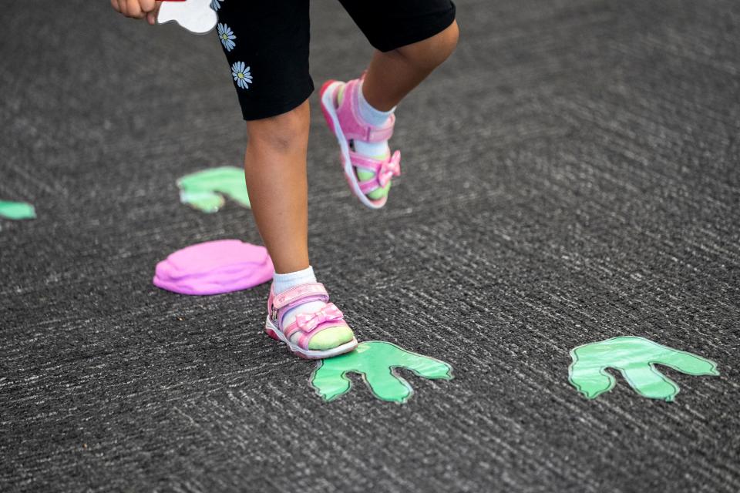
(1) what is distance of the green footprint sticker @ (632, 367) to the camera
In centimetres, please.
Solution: The range from the camera to the green footprint sticker @ (632, 367) is 149.2 cm.
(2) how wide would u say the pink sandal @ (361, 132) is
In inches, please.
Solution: The estimated width of the pink sandal @ (361, 132) is 3.0 in.
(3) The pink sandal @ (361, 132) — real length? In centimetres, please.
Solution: The physical length of the pink sandal @ (361, 132) comes to roughly 16.9 cm.
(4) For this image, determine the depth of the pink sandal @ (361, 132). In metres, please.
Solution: In this image, the depth of the pink sandal @ (361, 132) is roughly 1.688 m.
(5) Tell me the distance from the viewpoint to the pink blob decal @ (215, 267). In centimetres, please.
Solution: The pink blob decal @ (215, 267) lies at roughly 171.9 cm from the camera.
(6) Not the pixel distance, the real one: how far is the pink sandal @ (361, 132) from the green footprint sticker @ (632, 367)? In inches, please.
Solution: Taking depth into account, the pink sandal @ (361, 132) and the green footprint sticker @ (632, 367) are 18.0 in apart.
